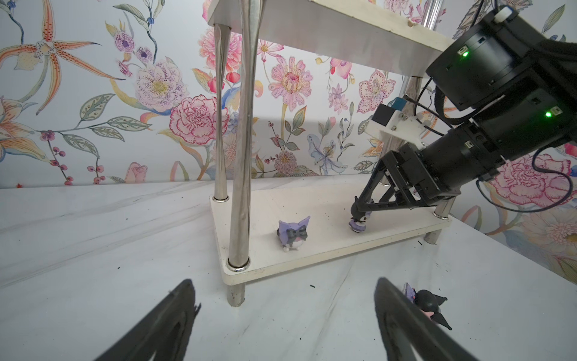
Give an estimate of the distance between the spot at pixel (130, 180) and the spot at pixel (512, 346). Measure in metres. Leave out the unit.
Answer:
0.827
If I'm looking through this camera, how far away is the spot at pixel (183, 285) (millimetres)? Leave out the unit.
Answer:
88
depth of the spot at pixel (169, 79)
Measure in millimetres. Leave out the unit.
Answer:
522
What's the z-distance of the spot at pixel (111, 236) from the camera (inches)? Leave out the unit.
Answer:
14.1
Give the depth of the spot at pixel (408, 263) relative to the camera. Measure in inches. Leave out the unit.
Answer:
16.0
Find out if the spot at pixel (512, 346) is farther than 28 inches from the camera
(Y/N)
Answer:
N
